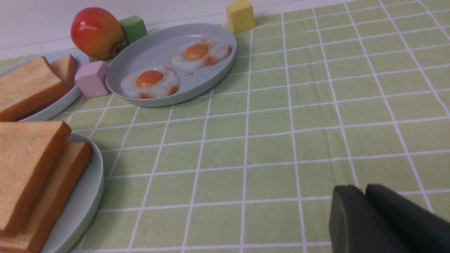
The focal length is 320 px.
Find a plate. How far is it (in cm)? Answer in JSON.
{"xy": [149, 53], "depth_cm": 50.0}
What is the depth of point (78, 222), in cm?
29.5
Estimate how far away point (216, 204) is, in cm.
28.2
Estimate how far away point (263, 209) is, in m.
0.269
